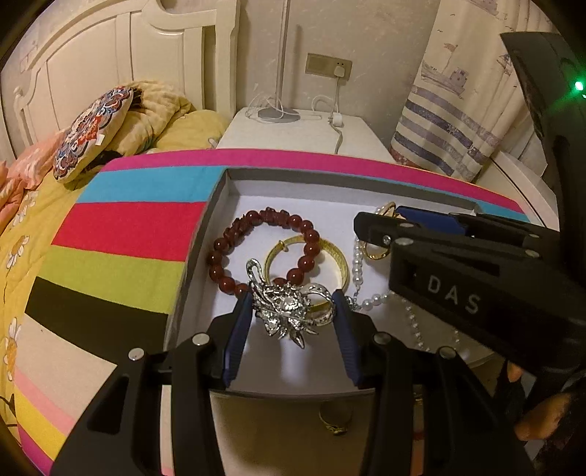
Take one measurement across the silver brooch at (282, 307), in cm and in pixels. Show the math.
True span: about 3.2 cm
Edges: (272, 335), (292, 284)
Span in pixels = sqrt((292 - 272)^2 + (335 - 284)^2) = 55 px
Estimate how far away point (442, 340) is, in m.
0.127
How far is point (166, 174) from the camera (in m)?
0.227
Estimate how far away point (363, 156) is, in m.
0.583
